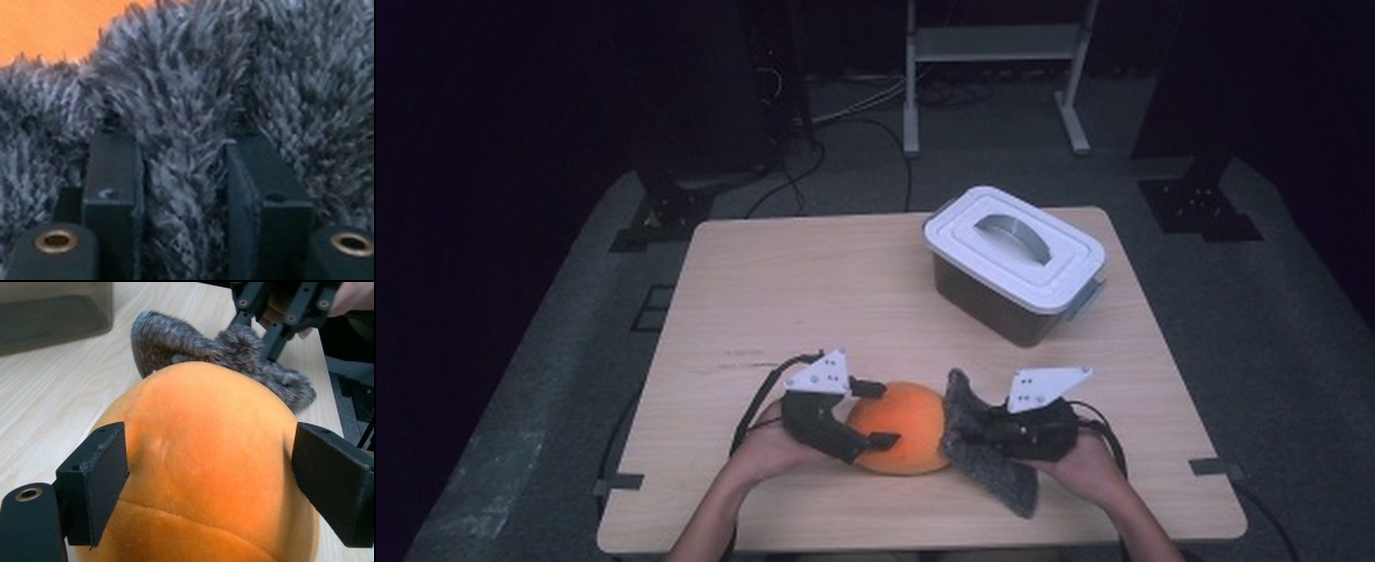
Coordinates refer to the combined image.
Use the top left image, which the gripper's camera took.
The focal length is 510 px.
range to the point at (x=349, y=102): 9.7 cm
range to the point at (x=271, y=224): 7.4 cm
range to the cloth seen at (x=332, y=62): 9.4 cm
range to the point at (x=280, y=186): 7.7 cm
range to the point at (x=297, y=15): 9.2 cm
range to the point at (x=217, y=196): 9.1 cm
